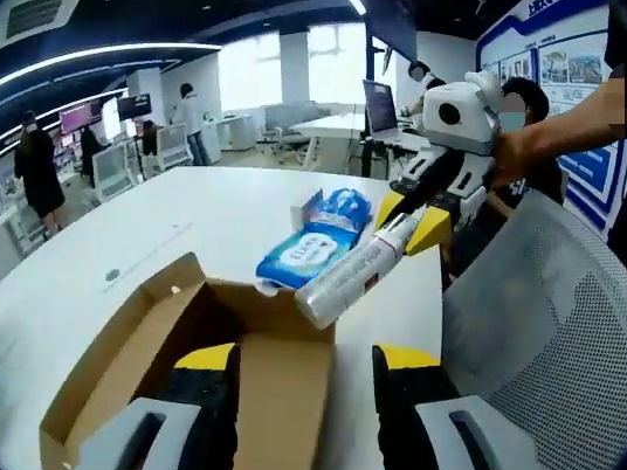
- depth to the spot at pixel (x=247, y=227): 54.5 centimeters
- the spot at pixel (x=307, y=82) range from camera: 422.8 centimeters
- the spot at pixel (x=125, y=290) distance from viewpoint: 35.6 centimeters
